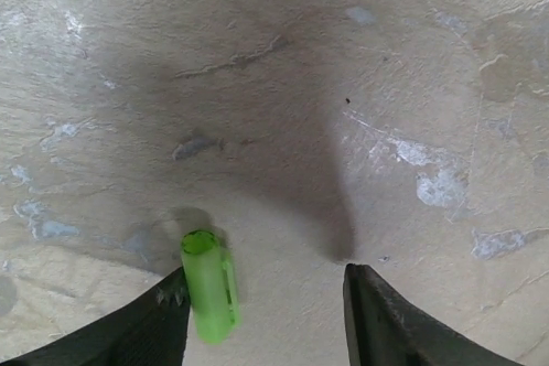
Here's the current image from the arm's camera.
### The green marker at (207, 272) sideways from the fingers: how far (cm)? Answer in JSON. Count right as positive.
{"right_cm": -2.0}

